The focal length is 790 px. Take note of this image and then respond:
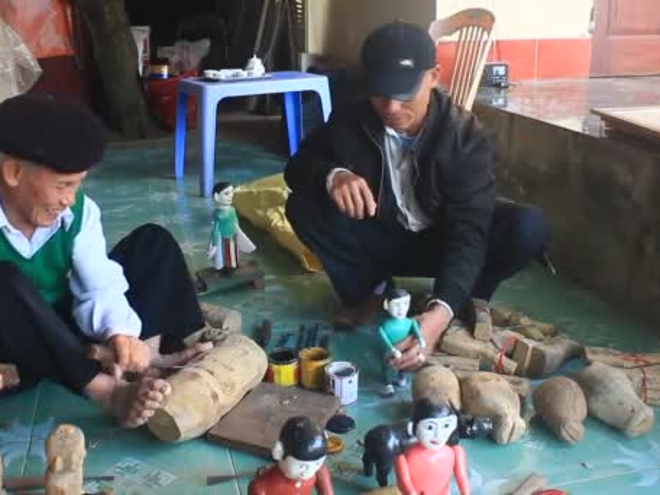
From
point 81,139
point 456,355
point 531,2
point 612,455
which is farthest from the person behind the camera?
point 531,2

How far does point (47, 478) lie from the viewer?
1102 millimetres

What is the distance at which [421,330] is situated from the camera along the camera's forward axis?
1.69 metres

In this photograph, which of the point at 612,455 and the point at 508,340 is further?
the point at 508,340

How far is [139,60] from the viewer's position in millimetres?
5326

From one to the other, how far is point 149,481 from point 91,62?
4.43m

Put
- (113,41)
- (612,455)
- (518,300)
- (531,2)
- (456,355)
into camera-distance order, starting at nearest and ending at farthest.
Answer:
(612,455) → (456,355) → (518,300) → (531,2) → (113,41)

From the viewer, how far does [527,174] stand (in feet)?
8.91

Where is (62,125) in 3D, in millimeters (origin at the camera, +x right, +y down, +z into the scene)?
(-438, -201, 1278)

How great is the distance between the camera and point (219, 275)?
238 cm

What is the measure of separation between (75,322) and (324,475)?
26.5 inches

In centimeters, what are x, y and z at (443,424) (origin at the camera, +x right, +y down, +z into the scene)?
(17, 26, 117)

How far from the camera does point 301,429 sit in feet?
3.55

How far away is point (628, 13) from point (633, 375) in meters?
2.37

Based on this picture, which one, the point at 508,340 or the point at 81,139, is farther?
the point at 508,340

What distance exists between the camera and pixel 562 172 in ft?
8.22

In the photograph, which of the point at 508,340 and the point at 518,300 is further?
the point at 518,300

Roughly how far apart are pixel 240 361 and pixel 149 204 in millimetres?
1827

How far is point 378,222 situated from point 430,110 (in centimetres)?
31

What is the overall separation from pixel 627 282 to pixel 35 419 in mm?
1580

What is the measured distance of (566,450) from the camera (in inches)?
60.2

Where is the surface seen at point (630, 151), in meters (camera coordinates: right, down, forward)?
(0.80, -0.26, 2.16)

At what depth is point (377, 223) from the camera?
2.02 metres
